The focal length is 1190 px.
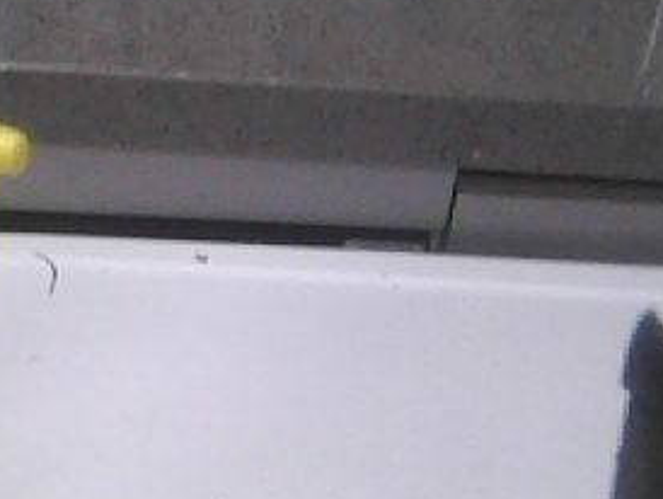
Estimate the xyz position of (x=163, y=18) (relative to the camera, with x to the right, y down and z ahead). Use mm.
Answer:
(-76, -105, 535)

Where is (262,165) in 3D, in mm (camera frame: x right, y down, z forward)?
(-31, -38, 540)

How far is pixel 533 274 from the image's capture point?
1.873 feet

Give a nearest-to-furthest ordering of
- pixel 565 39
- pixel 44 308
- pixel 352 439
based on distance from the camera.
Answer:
pixel 352 439 → pixel 44 308 → pixel 565 39

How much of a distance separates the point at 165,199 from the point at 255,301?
0.214ft

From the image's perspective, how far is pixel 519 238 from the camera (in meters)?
0.578

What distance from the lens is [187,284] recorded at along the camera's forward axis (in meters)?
0.537

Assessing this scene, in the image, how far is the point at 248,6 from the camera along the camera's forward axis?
55.1 cm

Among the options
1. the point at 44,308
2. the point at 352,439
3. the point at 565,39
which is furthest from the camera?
the point at 565,39

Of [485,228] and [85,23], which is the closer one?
[85,23]

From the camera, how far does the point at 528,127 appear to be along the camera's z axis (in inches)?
20.61

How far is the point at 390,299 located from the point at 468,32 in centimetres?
12.7

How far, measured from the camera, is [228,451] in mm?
468

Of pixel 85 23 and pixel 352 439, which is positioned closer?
pixel 352 439

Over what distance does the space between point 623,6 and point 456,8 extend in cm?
8.3

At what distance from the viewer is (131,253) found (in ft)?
1.801

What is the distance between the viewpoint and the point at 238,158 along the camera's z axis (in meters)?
0.534

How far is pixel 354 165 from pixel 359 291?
0.187 ft

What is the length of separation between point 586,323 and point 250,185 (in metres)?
0.161

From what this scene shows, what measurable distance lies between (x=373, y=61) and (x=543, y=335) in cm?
14.0

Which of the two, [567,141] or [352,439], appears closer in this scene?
[352,439]

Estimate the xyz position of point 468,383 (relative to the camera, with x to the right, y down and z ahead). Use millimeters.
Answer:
(56, 55, 512)

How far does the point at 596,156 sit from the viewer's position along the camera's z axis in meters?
0.536
